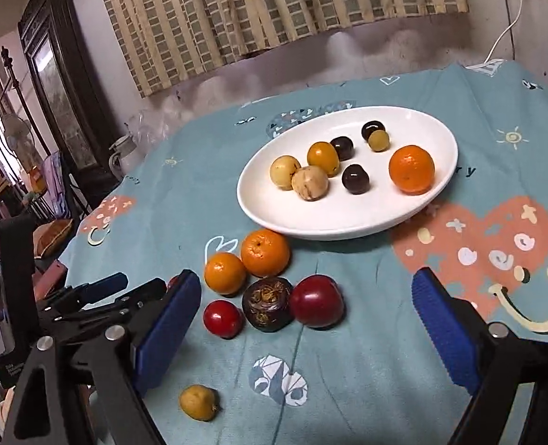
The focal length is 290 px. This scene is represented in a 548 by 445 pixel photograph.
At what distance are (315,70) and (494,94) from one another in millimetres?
814

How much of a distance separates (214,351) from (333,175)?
23.5 centimetres

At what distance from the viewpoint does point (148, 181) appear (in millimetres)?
551

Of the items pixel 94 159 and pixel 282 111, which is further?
pixel 94 159

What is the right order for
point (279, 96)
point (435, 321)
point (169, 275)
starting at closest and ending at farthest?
point (435, 321), point (169, 275), point (279, 96)

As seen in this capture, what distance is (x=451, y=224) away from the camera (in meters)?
0.22

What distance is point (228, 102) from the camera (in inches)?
48.13

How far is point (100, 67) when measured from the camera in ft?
4.18

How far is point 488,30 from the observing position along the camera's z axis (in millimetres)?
631

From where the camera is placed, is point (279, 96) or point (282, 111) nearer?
point (282, 111)

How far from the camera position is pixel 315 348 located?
194 millimetres

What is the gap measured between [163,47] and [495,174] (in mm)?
1295

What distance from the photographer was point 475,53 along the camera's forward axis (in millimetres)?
716

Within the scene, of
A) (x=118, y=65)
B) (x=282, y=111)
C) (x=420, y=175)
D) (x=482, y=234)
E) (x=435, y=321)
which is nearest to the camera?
(x=435, y=321)

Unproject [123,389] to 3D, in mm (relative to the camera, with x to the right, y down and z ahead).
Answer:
(-36, 40, 52)

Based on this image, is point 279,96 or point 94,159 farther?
point 94,159

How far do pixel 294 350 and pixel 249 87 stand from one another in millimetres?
1166

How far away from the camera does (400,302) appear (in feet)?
0.64

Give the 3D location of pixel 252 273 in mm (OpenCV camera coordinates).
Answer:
(-21, 47, 260)

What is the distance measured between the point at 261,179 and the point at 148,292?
0.20m

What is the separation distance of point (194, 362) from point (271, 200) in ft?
0.66

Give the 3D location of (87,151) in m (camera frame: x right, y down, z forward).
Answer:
(-1.164, -0.392, 1.457)

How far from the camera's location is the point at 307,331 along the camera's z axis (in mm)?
207
